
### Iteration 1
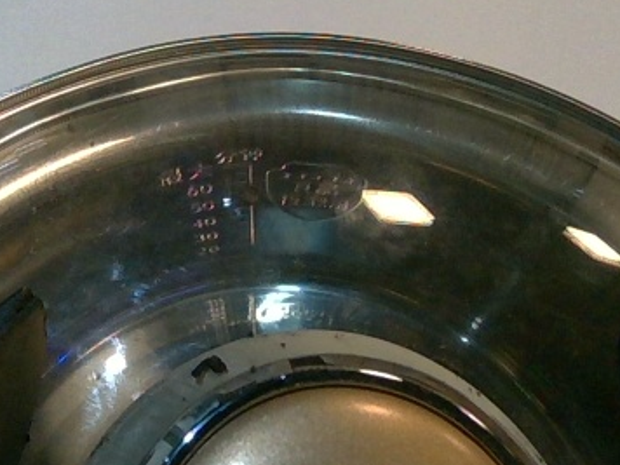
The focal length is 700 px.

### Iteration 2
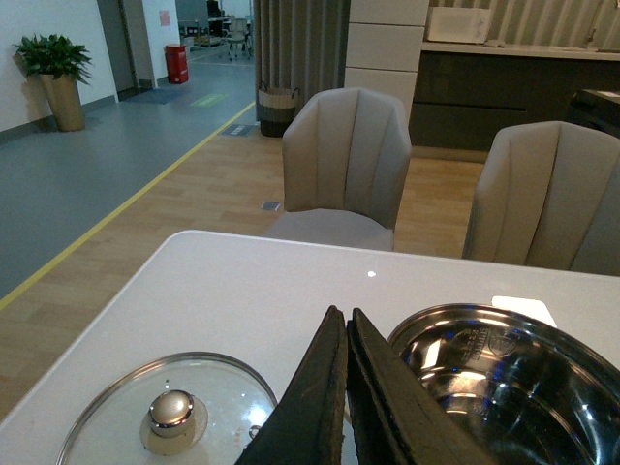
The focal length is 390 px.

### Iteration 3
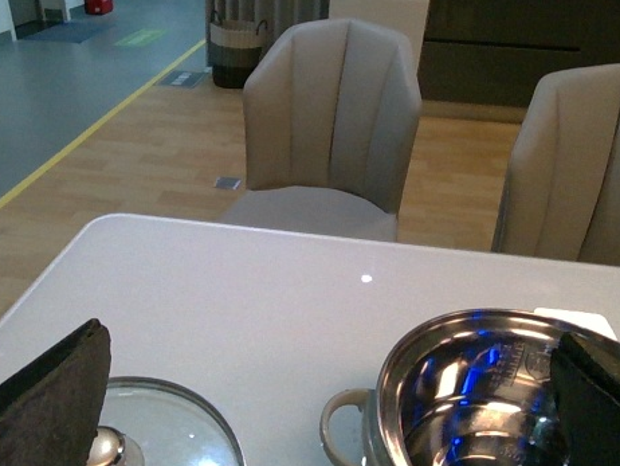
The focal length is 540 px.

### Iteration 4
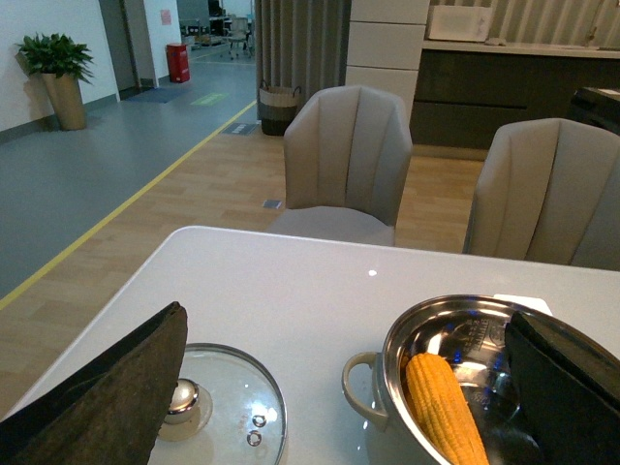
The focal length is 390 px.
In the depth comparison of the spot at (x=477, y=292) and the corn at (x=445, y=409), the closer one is the corn at (x=445, y=409).
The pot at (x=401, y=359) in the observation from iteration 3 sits 41cm from the camera.
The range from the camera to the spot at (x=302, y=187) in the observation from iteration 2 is 155cm.
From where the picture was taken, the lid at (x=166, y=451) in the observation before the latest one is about 47cm away.
